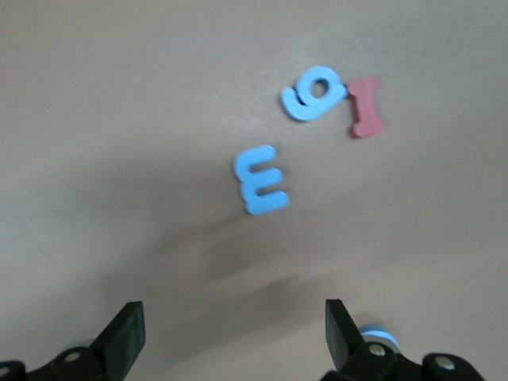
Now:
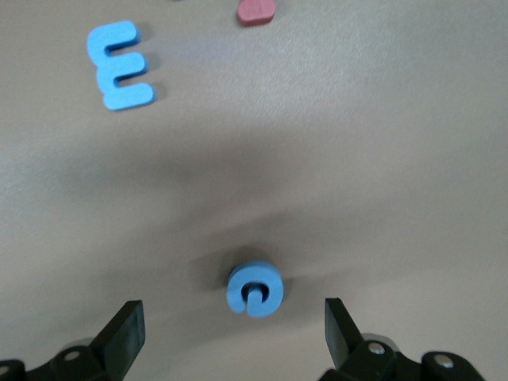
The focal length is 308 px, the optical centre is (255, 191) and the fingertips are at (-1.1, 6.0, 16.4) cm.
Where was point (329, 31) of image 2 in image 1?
[419, 137]
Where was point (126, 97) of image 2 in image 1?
[266, 203]
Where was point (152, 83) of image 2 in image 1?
[285, 189]
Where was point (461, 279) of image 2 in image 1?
out of view
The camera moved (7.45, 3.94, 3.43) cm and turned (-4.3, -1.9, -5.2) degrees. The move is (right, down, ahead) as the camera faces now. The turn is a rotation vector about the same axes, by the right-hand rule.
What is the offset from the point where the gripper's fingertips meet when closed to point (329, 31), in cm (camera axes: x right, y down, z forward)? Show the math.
In image 1: (419, 137)
Lens distortion: small
Corrected for the turn = (419, 137) rotated by (4.3, 1.9, 5.2) degrees = (440, 128)
Disparity in x = 440 - 329 = 111 px
Pixels from centre = 440 - 255 = 185 px
Depth = (focal length * move right - pixels from centre * move ahead) / disparity = (308 * 7.45 - 185 * 3.43) / 111 = (2294.6 - 634.55) / 111 = 1660.05 / 111 = 15.0 cm
Right of the camera = (x - centre x) * depth / focal length = (329 - 255) * 15.0 / 308 = 3.6 cm
Down from the camera = (y - centre y) * depth / focal length = (31 - 191) * 15.0 / 308 = -7.8 cm
From the fingertips = (right, down, depth) - fingertips = (3.6, -7.8, 15.0) - (-1.1, 6.0, 16.4) = (4.7, -13.8, -1.4) cm
If I closed now, would that point be between the fingertips? no
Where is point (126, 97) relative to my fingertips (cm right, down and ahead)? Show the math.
In image 1: (266, 203)
Lens distortion: small
Corrected for the turn = (266, 203) rotated by (4.3, 1.9, 5.2) degrees = (276, 181)
Disparity in x = 276 - 126 = 150 px
Pixels from centre = 276 - 255 = 21 px
Depth = (focal length * move right - pixels from centre * move ahead) / disparity = (308 * 7.45 - 21 * 3.43) / 150 = (2294.6 - 72.03) / 150 = 2222.57 / 150 = 14.8 cm
Right of the camera = (x - centre x) * depth / focal length = (126 - 255) * 14.8 / 308 = -6.2 cm
Down from the camera = (y - centre y) * depth / focal length = (97 - 191) * 14.8 / 308 = -4.5 cm
From the fingertips = (right, down, depth) - fingertips = (-6.2, -4.5, 14.8) - (-1.1, 6.0, 16.4) = (-5.1, -10.5, -1.6) cm
If I closed now, would that point be between the fingertips? no
